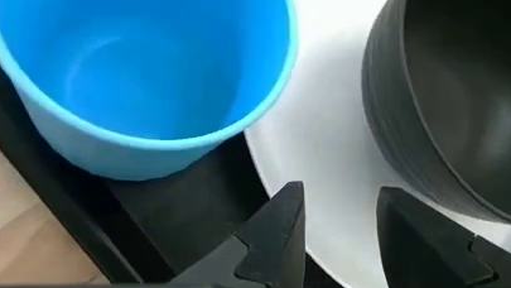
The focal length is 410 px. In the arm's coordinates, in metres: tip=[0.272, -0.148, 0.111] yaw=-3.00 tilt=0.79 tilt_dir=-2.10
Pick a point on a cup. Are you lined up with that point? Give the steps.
Cup: at (131, 37)
Spot straight below the gripper: (213, 213)
Offset right in the image ≈ -0.044 m
Offset up in the image ≈ 0.078 m
Image right, in the arm's axes = (cos(yaw), sin(yaw)) = (cos(-3.00), sin(-3.00)) = (-0.990, -0.141)
Image up, in the arm's axes = (-sin(yaw), cos(yaw)) = (0.141, -0.990)
Move = offset right * image right + offset up * image up = -0.044 * (-0.990, -0.141) + 0.078 * (0.141, -0.990) = (0.055, -0.071) m
Target = tip + move = (0.272, -0.148) + (0.055, -0.071) = (0.327, -0.219) m
Distance to move = sqrt(0.055^2 + (-0.071)^2) = 0.090 m
Lined up (within 0.02 m)? 0.090 >= 0.02, so no
